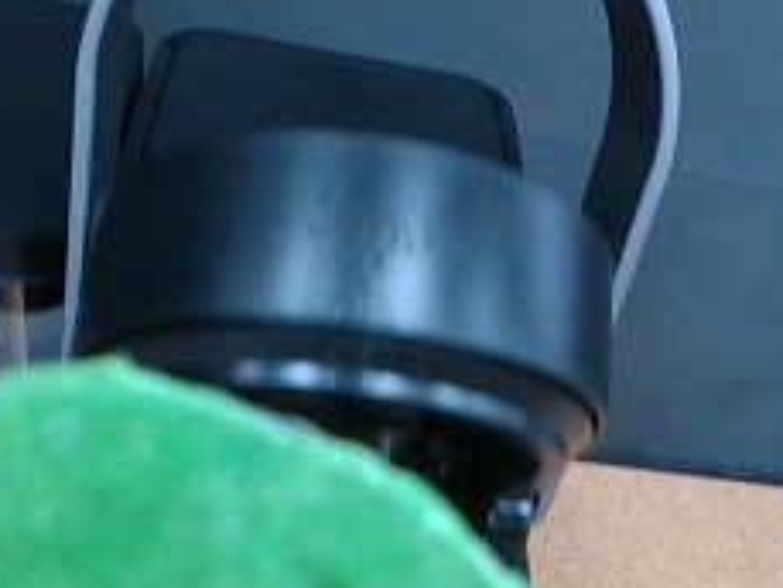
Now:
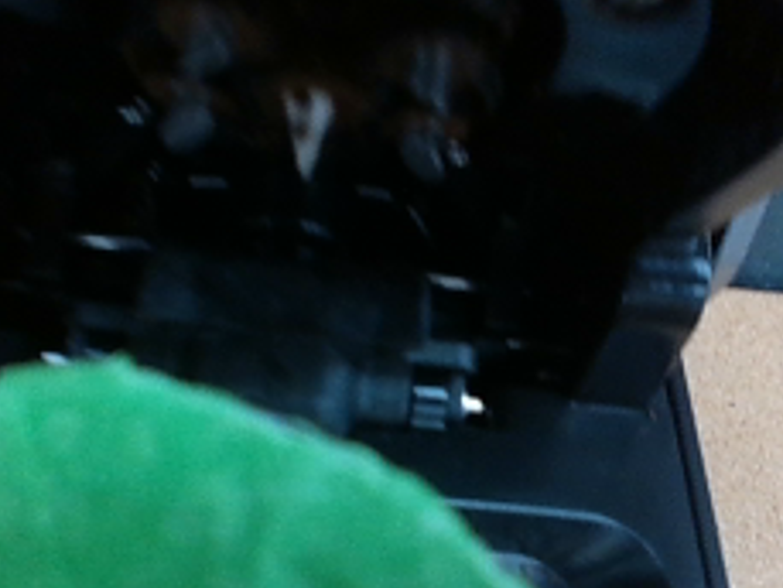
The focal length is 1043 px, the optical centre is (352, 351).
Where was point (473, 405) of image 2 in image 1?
hidden
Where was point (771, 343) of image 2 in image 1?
[663, 516]
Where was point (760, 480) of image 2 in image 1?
out of view
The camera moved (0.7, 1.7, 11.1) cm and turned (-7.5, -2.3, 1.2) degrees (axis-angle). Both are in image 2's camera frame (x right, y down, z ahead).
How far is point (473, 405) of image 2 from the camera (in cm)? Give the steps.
Match in image 1: hidden, so can't triangulate
Depth ≈ 14.5 cm
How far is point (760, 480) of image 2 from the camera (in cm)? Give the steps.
Match in image 1: out of view, so can't triangulate
Depth ≈ 47.7 cm
